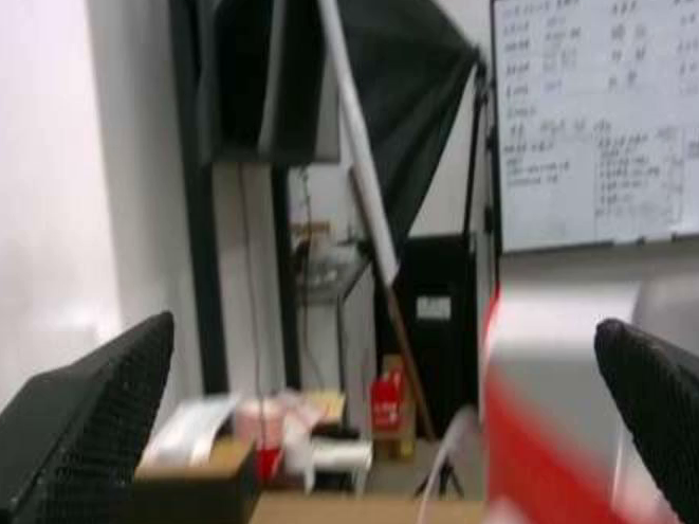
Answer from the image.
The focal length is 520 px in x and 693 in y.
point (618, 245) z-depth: 2.3 m
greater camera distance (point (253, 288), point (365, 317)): Point (365, 317)
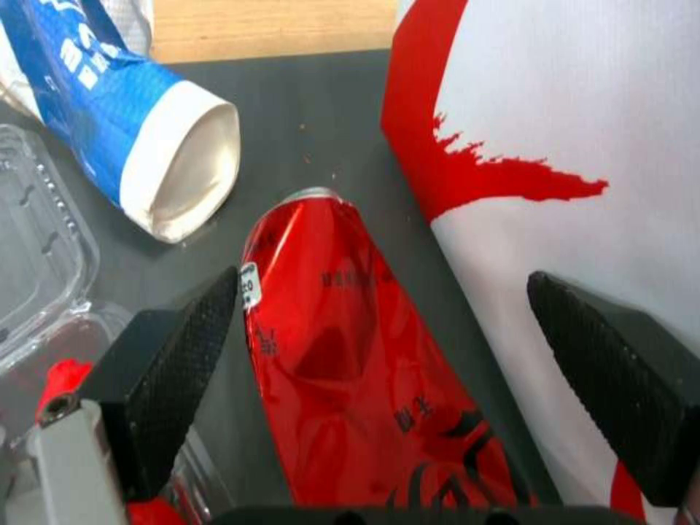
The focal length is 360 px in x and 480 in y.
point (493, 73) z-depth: 0.1 m
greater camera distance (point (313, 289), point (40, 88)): Point (40, 88)
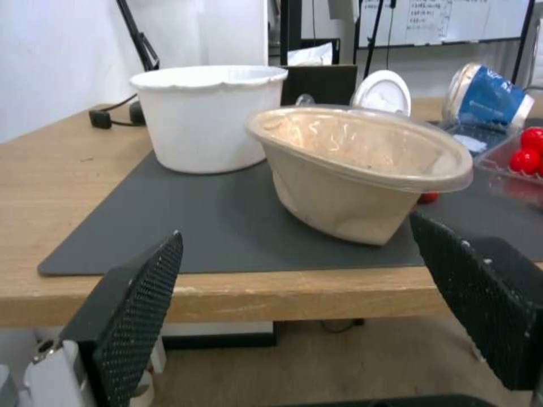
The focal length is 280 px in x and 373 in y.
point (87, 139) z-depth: 0.5 m
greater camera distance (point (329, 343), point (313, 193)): Point (329, 343)
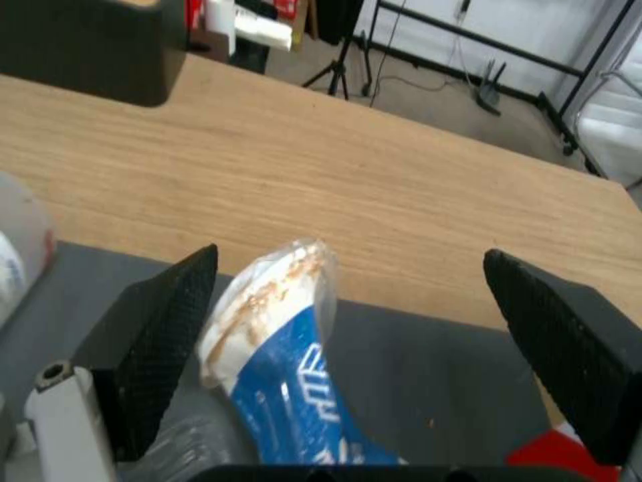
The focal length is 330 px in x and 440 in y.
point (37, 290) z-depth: 0.2 m
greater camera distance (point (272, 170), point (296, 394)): Point (272, 170)
